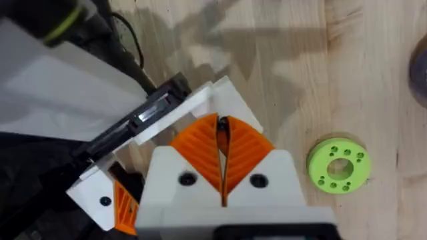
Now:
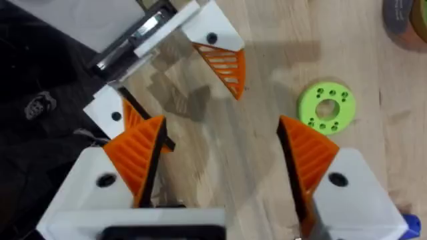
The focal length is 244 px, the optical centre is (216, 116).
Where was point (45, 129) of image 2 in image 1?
hidden
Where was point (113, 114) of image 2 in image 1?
[101, 199]
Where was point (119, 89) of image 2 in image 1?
[109, 168]
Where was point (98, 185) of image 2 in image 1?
on the gripper
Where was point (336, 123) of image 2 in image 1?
[348, 183]
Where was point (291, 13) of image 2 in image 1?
[308, 63]
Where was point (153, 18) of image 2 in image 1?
[158, 102]
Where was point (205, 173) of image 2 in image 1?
hidden
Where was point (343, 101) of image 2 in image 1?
[358, 161]
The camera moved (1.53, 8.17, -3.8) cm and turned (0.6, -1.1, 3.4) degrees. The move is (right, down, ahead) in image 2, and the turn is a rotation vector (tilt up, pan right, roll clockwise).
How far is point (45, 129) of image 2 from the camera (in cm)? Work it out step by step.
In image 1: hidden, so can't triangulate
Estimated depth ~ 140.3 cm
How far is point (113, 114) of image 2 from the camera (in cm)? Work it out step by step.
In image 1: (101, 199)
Lens distortion: small
Without the rotation = (101, 199) rotated by (-0.6, 1.1, -3.4) degrees = (111, 208)
Disparity in y = 208 - 114 = 94 px
Pixels from centre = 208 - 116 = 92 px
Depth = (focal length * move down - pixels from centre * move ahead) / disparity = (244 * 8.17 - 92 * (-3.8)) / 94 = (1993.48 - (-349.6)) / 94 = 2343.08 / 94 = 24.9 cm
